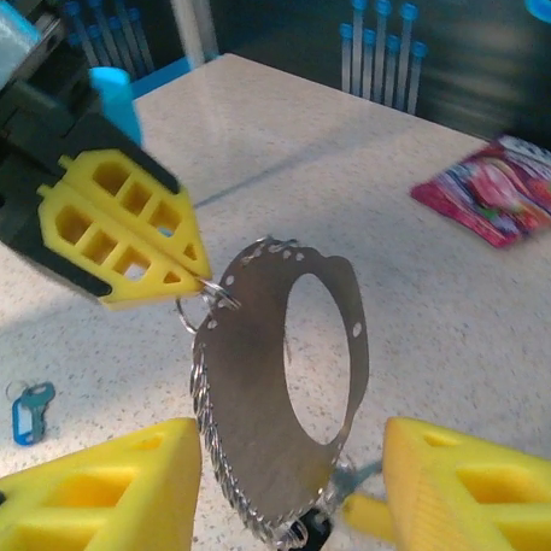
How far forward, along the gripper's axis, is the key at pixel column 36, row 397 from the tips of the jaws in m? No need to be exact.
0.23 m
The key at pixel column 36, row 397, relative to the gripper: left side or right side?
left
